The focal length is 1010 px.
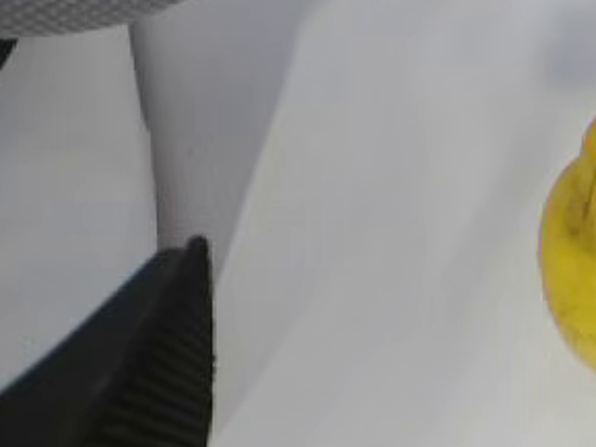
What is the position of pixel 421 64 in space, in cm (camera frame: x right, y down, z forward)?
(3.8, -4.9, 31.0)

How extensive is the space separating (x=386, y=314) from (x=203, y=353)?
0.173m

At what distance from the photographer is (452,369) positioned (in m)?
0.279

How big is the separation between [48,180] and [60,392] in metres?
0.145

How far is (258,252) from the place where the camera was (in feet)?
1.010

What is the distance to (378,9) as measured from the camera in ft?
1.052

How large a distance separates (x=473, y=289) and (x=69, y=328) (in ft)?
0.349

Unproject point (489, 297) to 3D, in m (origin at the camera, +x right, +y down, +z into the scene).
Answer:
(0.053, 0.021, 0.281)

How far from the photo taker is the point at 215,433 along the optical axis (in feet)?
0.969

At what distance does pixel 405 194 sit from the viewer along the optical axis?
298 mm

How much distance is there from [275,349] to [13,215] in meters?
0.098

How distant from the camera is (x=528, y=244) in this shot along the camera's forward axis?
28.2 cm

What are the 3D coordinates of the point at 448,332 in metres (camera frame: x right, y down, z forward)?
(0.042, 0.030, 0.282)

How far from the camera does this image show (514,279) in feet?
0.919

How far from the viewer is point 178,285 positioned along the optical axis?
10.8 centimetres

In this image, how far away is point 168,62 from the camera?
1.113 ft

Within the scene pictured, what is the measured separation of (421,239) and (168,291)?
0.192 meters

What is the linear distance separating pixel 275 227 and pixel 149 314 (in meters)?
0.207

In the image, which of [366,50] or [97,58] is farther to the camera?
[366,50]
